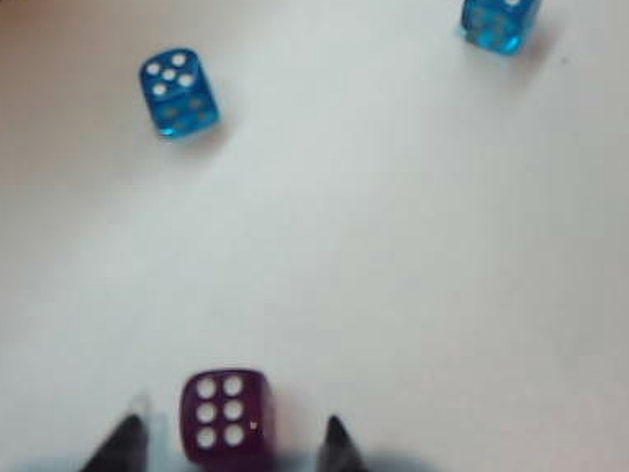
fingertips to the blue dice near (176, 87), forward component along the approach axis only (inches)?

2.2 in.

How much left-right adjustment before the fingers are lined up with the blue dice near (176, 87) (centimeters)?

Left 1.4 cm.

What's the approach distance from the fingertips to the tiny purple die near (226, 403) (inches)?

0.4 in.

